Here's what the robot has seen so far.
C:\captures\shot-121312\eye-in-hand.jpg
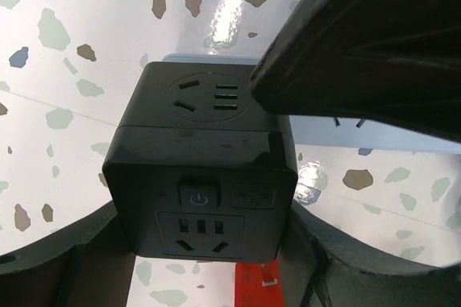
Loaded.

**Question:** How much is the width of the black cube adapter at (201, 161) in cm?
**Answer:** 5.6 centimeters

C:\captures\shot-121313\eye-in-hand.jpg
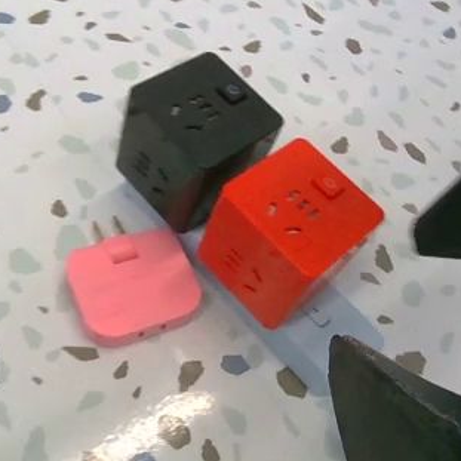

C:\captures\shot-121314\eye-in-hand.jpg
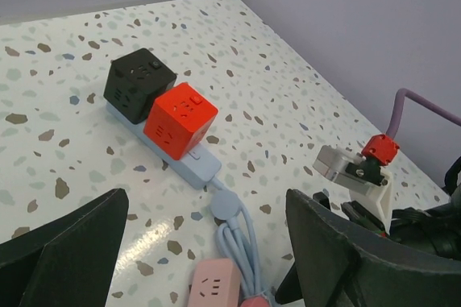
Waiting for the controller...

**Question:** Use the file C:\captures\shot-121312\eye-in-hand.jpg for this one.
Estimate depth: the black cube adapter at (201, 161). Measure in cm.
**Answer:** 9.1 centimeters

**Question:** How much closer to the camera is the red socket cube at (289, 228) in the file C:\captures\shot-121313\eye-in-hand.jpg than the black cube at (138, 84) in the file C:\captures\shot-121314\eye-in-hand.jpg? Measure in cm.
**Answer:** 9.8 centimeters

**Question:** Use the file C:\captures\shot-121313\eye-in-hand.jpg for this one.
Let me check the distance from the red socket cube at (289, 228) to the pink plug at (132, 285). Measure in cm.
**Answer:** 9.2 centimeters

